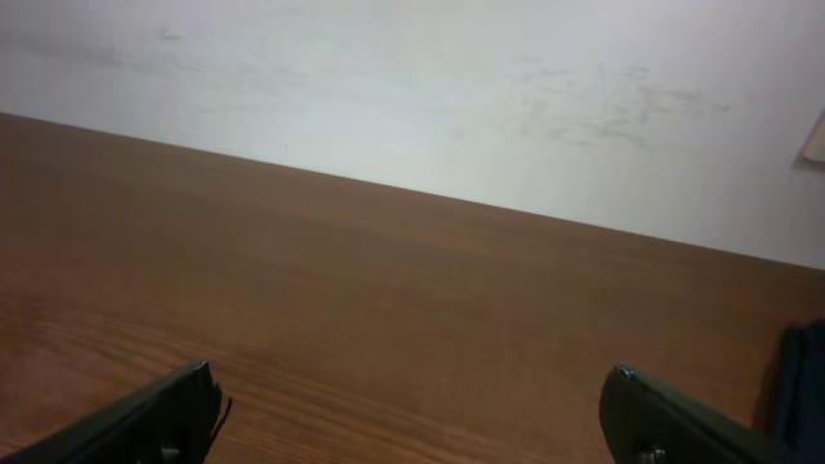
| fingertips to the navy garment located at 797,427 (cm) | 37 |
